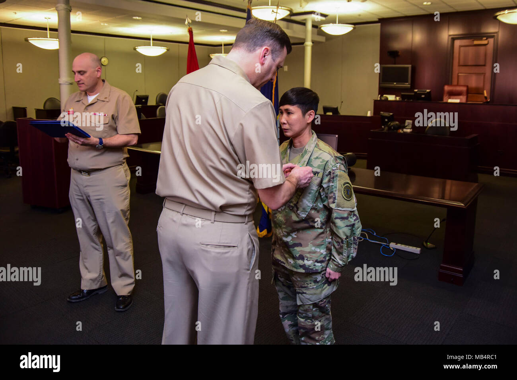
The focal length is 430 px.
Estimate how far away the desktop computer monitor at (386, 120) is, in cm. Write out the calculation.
Endpoints: (385, 111), (385, 127)
Real size ≈ 27.7 cm
Apparent size = 127 − 111 = 16 px
Depth = focal length × real size / apparent size = 430 × 27.7 / 16 = 744.4 cm
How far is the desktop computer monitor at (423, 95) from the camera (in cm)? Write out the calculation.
Endpoints: (414, 95), (431, 95)
Real size ≈ 36.3 cm
Apparent size = 431 − 414 = 17 px
Depth = focal length × real size / apparent size = 430 × 36.3 / 17 = 918.2 cm
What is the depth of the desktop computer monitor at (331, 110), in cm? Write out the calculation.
Endpoints: (322, 110), (339, 111)
Real size ≈ 39.4 cm
Apparent size = √((339 − 322)² + (111 − 110)²) = 17 px
Depth = focal length × real size / apparent size = 430 × 39.4 / 17 = 996.6 cm
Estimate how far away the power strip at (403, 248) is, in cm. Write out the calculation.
Endpoints: (389, 244), (420, 251)
Real size ≈ 30.0 cm
Apparent size = √((420 − 389)² + (251 − 244)²) = 32 px
Depth = focal length × real size / apparent size = 430 × 30.0 / 32 = 403.1 cm
